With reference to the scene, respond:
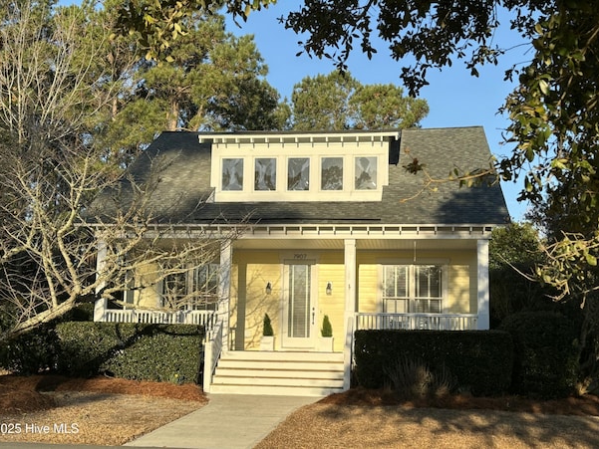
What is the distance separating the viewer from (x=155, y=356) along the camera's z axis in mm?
13293

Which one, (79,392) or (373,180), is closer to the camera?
(79,392)

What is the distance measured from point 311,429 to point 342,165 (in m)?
8.36

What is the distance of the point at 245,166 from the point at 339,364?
5.66 meters

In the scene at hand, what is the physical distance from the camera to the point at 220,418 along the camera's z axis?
10.2 meters

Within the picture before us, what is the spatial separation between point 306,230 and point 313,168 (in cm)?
229

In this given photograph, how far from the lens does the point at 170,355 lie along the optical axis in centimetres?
1324

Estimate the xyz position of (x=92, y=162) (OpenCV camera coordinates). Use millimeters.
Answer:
(-3543, -1056, 10928)

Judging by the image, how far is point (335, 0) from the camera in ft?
24.6

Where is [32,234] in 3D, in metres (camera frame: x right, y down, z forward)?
(-4.00, 0.15, 9.58)

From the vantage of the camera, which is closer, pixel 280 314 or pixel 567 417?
pixel 567 417

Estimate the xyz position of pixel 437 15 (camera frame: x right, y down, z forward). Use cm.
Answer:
(156, -237, 722)

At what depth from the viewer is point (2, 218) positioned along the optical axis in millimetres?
11701

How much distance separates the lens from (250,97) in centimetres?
2970

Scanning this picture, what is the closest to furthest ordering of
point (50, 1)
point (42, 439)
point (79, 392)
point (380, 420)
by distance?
point (42, 439) → point (380, 420) → point (79, 392) → point (50, 1)

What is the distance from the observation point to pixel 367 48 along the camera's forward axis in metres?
7.45

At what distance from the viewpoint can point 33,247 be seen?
10384 millimetres

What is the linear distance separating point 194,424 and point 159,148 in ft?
38.2

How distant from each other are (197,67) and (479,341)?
21.5 meters

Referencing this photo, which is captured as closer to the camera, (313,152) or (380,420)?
(380,420)

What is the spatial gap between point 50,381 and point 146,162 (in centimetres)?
778

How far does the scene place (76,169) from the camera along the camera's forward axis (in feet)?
33.7

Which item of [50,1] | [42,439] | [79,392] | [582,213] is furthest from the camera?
[50,1]
